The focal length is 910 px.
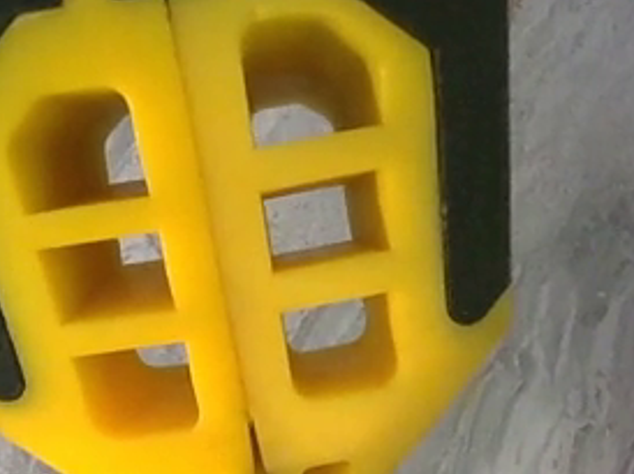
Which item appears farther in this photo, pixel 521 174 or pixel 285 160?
pixel 521 174

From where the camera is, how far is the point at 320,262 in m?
0.082

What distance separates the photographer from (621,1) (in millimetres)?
351

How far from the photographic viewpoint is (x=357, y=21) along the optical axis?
0.239ft

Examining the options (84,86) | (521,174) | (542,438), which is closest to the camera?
(84,86)

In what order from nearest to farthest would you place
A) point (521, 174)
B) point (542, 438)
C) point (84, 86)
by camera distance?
point (84, 86), point (542, 438), point (521, 174)

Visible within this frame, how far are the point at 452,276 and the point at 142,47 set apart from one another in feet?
0.112

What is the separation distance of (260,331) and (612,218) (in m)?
0.261

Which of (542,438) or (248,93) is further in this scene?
(542,438)

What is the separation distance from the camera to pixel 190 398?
0.089 metres

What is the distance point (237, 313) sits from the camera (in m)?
0.082

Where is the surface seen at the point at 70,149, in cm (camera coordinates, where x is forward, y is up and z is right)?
(8.2, 0.8, -2.2)

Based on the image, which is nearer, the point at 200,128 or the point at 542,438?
the point at 200,128

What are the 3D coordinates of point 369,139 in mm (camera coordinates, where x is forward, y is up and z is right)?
(77, 8, 4)

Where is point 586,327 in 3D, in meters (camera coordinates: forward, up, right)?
(0.305, -0.030, 0.090)

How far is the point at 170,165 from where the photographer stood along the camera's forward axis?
0.075m

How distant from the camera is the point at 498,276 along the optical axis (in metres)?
0.084

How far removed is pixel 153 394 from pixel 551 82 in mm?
273

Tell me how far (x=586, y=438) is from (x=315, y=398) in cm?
22.9

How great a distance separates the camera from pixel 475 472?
0.282m

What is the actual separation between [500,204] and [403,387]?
0.020m

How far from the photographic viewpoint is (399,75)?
0.075 meters

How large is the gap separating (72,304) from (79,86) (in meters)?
0.020
